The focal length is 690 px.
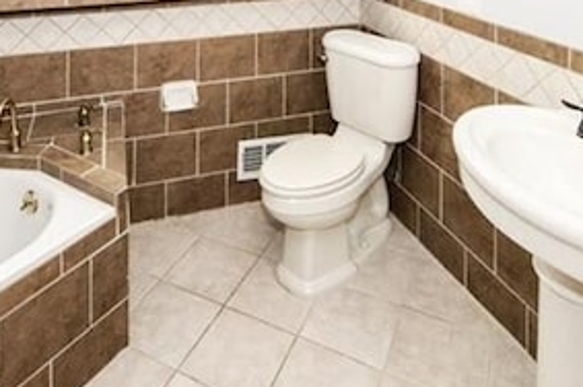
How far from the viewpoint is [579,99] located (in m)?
1.87

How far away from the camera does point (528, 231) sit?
1.22 m

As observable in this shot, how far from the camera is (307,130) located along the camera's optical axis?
10.8 ft

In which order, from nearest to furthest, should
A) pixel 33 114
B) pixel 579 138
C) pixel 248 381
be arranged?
1. pixel 579 138
2. pixel 248 381
3. pixel 33 114

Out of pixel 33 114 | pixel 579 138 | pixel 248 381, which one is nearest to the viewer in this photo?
pixel 579 138

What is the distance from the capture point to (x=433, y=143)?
273cm

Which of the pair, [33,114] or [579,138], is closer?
[579,138]

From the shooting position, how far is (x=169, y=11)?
115 inches

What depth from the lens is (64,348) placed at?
6.23 ft

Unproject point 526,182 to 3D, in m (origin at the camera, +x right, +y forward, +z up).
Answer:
(0.52, 1.56, 0.02)

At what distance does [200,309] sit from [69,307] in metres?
0.61

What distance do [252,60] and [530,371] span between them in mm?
1753

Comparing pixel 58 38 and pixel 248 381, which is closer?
pixel 248 381

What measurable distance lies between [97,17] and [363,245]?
141 centimetres

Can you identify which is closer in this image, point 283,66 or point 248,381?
point 248,381

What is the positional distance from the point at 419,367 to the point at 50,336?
112 centimetres

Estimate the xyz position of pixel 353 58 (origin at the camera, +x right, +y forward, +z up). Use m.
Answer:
(0.24, 2.81, 0.52)

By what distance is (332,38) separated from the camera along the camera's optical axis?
293 centimetres

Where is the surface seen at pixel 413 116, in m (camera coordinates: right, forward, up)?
(0.47, 2.76, 0.29)

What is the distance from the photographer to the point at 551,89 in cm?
200

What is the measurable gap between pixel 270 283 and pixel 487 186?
1428mm

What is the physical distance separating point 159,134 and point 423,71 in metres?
1.13

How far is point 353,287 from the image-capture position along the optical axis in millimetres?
2607
